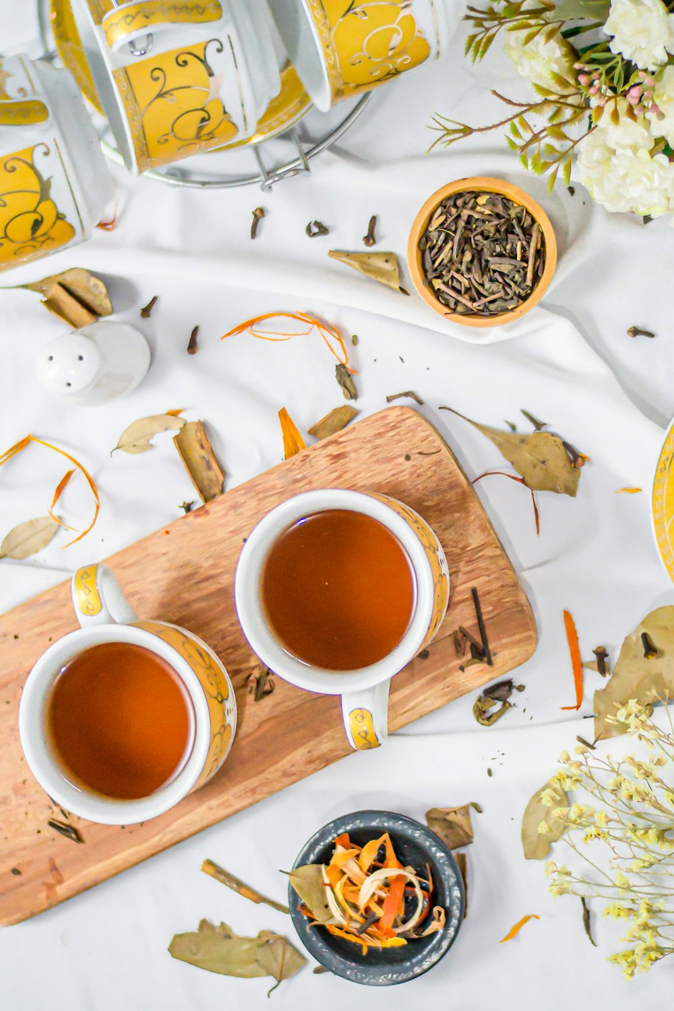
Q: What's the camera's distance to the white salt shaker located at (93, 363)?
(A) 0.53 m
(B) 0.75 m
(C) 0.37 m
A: A
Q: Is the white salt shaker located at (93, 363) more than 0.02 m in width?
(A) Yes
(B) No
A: A
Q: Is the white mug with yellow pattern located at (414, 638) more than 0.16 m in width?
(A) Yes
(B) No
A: B
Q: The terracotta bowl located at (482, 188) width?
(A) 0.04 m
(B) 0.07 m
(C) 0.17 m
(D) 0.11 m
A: B
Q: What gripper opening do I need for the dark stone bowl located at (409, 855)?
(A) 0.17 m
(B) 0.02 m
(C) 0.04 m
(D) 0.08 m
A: D
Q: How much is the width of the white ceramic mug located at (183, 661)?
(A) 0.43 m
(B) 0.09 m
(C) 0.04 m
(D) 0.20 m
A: B
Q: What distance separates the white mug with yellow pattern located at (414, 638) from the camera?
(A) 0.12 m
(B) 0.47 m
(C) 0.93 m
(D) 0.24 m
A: B
